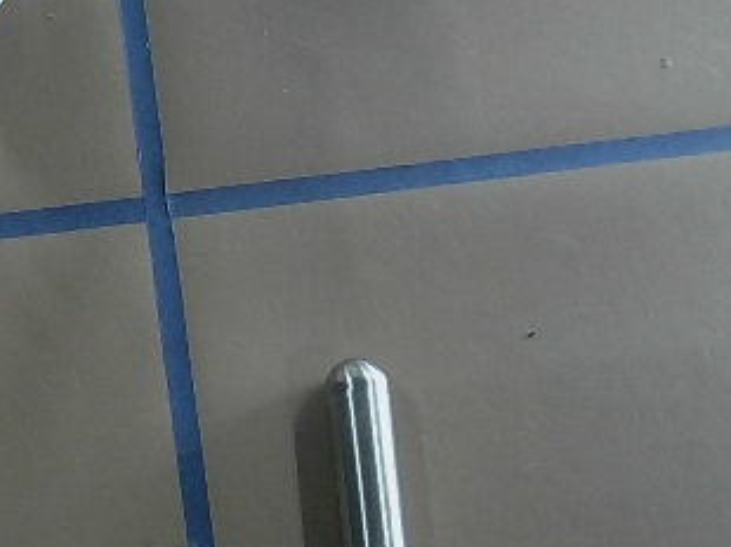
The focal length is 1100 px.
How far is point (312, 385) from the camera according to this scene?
412 mm

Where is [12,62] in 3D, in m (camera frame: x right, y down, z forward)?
(-0.133, -0.080, 0.409)

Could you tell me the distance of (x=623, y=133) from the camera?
44.5 cm

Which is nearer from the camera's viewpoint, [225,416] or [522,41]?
[225,416]

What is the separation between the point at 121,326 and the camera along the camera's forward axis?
0.403 metres

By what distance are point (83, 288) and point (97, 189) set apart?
38 millimetres

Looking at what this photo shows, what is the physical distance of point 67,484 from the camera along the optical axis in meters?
0.391

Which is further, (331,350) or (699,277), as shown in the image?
(699,277)

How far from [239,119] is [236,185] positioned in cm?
2.6

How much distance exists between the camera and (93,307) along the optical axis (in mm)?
402

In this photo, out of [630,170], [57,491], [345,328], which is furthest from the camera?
[630,170]

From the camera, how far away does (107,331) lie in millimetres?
401

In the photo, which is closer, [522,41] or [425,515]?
[425,515]

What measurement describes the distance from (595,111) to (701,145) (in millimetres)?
44

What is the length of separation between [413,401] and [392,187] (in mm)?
83

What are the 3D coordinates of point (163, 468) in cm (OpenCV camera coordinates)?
(-7.4, 7.2, 39.8)

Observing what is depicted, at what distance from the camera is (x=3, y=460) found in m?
0.389

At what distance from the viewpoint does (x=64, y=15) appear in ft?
1.360

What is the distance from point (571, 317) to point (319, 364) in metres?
0.099

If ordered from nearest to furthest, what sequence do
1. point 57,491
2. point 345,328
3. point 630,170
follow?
point 57,491, point 345,328, point 630,170

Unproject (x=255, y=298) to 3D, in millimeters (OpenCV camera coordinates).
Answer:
(-41, 9, 412)

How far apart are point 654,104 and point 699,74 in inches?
0.88

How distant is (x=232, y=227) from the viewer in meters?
0.414
